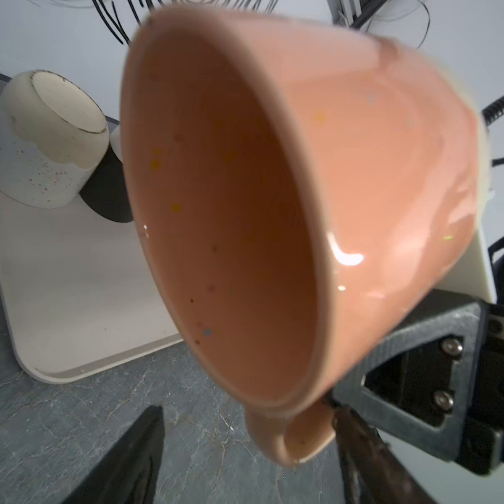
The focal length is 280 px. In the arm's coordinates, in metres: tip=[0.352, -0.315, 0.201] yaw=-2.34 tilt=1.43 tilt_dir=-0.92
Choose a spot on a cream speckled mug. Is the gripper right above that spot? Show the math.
Cream speckled mug: pixel (41, 144)
Spot straight below the gripper: (247, 419)
Error right in the image ≈ -0.132 m
Error up in the image ≈ 0.209 m
Image right, in the arm's axes = (cos(yaw), sin(yaw)) = (cos(-2.34), sin(-2.34)) = (-0.696, -0.718)
Image up, in the arm's axes = (-sin(yaw), cos(yaw)) = (0.718, -0.696)
Move = error right × image right + error up × image up = -0.132 × (-0.696, -0.718) + 0.209 × (0.718, -0.696) = (0.242, -0.051) m
New position = tip + move = (0.352, -0.315) + (0.242, -0.051) = (0.594, -0.366) m
Length of the move = √(0.242² + (-0.051)²) = 0.247 m
Lined up (within 0.02 m)? 0.247 ≥ 0.02, so no
